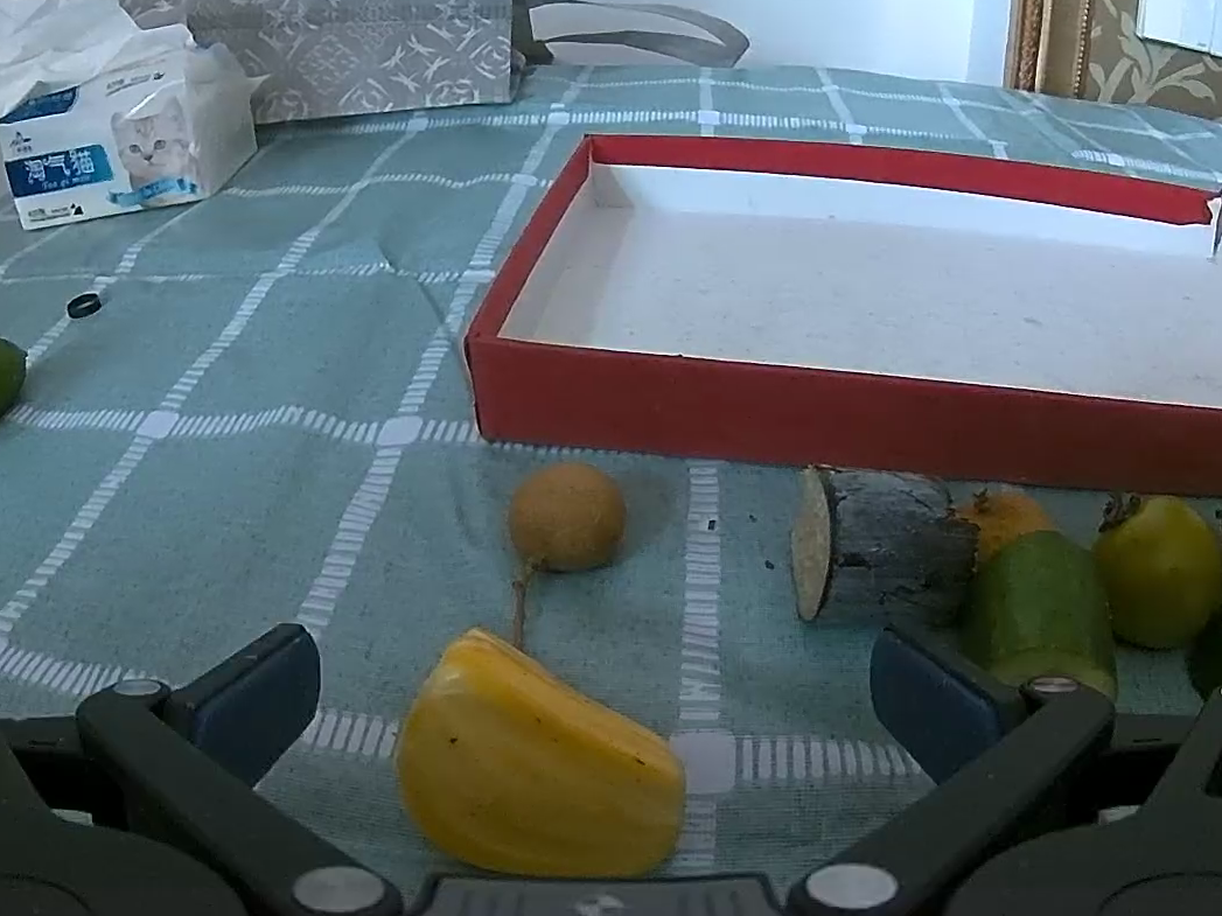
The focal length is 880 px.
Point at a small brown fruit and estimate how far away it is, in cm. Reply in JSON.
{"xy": [563, 512], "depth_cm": 20.1}
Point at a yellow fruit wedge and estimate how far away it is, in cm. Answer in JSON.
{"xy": [518, 776], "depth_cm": 13.6}
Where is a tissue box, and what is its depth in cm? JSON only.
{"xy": [154, 133], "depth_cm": 40.5}
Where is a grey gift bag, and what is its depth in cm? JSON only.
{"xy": [349, 18], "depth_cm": 50.3}
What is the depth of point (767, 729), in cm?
16.9
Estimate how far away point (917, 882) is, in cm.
6.0
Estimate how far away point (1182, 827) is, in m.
0.06
